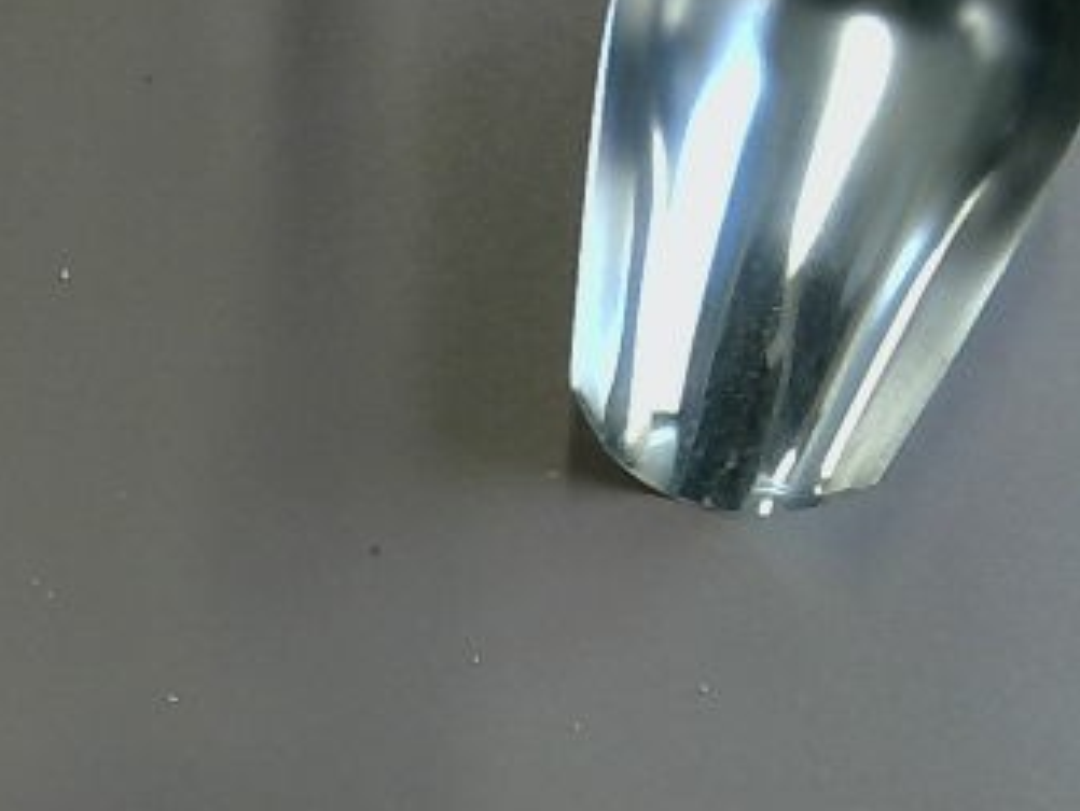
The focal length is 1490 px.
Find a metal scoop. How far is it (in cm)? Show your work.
Position in the image: (855, 53)
Endpoints: (591, 148), (1035, 200)
Apparent size = √((1035 - 591)² + (200 - 148)²) = 447 px
Physical size ≈ 8.9 cm
Distance from the camera = focal length × physical size / apparent size = 1490 × 8.9 / 447 = 29.7 cm
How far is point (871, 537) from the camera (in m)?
0.326
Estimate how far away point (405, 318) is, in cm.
33.9
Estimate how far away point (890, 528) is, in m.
0.326
